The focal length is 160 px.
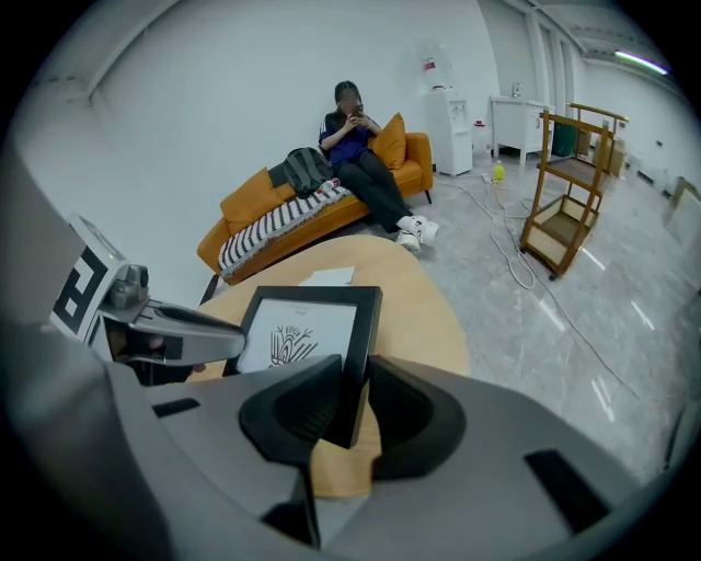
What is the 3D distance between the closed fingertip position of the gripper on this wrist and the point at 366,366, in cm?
1.9

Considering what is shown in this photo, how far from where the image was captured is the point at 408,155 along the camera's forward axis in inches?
37.10

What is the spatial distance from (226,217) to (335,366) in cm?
159.6

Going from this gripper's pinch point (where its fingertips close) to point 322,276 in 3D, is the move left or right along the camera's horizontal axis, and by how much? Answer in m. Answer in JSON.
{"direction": "left", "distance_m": 0.062}

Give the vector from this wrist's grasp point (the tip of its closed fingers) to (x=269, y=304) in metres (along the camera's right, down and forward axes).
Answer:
(-0.084, -0.024, 0.057)

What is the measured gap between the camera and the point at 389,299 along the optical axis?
266 millimetres

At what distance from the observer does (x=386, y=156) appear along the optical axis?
37.19 inches

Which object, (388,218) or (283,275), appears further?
(388,218)

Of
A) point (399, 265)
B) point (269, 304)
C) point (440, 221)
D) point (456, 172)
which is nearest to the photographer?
point (269, 304)

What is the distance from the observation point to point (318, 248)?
43.5cm

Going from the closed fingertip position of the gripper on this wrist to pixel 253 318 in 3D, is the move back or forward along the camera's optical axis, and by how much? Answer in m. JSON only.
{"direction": "forward", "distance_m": 0.054}

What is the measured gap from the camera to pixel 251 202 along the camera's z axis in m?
1.110

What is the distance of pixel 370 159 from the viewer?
0.920m

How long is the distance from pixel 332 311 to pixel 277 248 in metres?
1.023

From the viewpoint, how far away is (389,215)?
2.676ft

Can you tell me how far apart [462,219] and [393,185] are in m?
0.537

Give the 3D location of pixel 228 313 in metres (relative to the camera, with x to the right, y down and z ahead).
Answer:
(-0.358, 0.104, 0.394)

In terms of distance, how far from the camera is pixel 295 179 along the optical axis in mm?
1105

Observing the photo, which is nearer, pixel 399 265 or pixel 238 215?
pixel 399 265

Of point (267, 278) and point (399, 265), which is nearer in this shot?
point (399, 265)

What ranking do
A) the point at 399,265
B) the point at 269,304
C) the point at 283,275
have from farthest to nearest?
1. the point at 283,275
2. the point at 399,265
3. the point at 269,304

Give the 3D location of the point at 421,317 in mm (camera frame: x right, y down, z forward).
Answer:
(96, 58, 228)

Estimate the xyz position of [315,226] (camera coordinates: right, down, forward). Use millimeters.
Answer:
(-244, -317, 990)

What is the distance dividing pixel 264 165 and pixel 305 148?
1.232 feet

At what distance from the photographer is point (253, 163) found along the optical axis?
43.04 inches

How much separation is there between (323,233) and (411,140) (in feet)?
2.765

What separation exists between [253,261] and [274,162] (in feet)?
2.842
